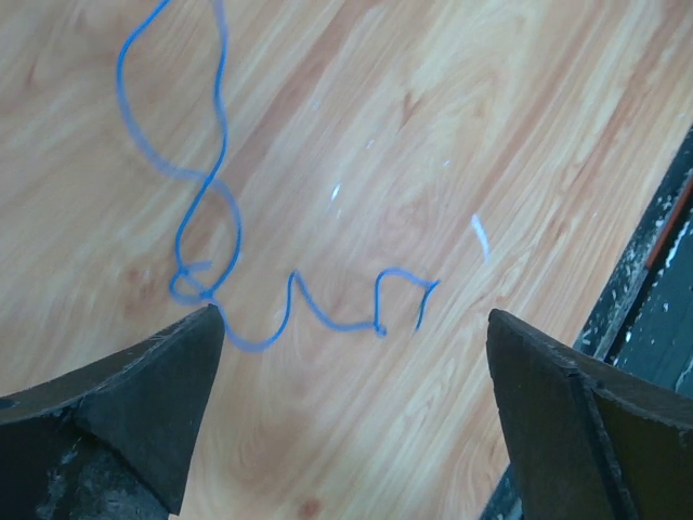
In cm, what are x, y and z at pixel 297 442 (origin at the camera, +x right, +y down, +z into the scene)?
(-3.0, 11.2, 28.7)

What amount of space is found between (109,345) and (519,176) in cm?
28.2

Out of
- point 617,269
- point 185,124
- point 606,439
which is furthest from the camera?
point 617,269

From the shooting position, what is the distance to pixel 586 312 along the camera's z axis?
1.139 ft

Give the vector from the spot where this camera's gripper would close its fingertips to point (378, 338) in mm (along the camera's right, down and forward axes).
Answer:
(19, 32, 151)

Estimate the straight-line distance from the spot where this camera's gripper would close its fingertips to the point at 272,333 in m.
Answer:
0.143

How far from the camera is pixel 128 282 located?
25.9 cm

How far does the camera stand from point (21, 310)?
9.64 inches

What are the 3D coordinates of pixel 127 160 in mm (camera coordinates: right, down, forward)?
(-120, -54, 259)

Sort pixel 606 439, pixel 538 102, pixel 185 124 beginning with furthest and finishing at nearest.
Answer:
pixel 538 102 > pixel 185 124 > pixel 606 439

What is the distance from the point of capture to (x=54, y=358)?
25.0 cm

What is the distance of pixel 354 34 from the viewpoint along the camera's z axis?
0.963 feet

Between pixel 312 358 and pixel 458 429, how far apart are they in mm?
117

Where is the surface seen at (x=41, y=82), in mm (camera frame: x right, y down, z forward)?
(-159, -92, 246)

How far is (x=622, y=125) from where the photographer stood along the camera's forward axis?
1.163 feet

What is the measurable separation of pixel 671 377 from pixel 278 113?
0.362 metres

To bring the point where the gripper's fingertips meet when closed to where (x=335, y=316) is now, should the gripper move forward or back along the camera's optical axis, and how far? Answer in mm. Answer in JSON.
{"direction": "forward", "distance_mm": 143}

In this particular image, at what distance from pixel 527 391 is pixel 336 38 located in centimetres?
25.0

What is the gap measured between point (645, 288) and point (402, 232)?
0.214 meters

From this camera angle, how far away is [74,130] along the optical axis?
9.88 inches

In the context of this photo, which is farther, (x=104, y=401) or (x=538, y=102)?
(x=538, y=102)

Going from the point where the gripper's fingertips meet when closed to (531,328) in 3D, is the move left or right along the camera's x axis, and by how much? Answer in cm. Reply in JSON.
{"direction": "right", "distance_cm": 4.8}

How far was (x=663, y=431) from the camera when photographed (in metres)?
0.064

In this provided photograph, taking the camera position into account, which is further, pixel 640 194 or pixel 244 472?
pixel 640 194

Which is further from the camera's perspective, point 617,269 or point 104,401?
point 617,269

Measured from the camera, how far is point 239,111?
10.82 inches

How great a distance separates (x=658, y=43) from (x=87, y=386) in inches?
17.71
